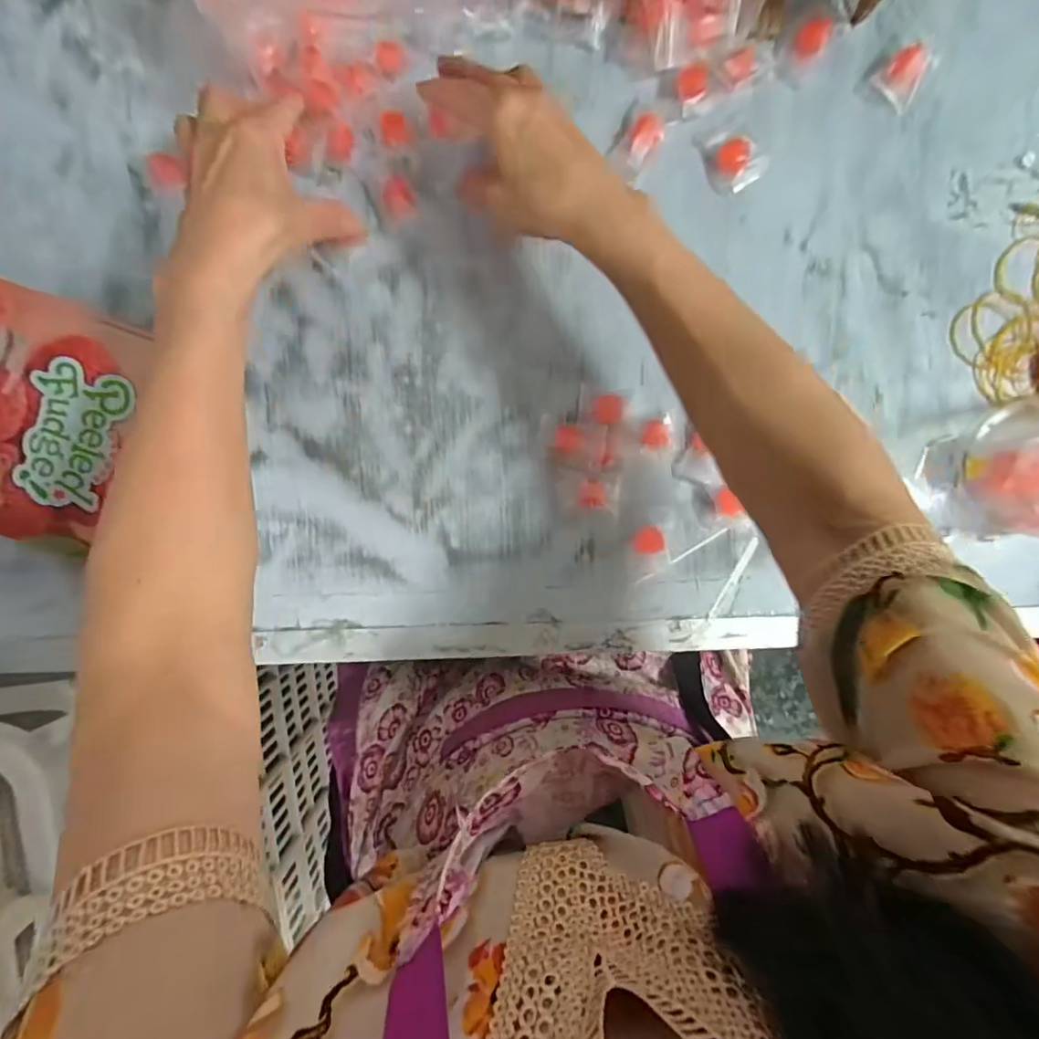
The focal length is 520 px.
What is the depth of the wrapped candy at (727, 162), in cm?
37.7
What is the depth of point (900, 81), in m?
0.359
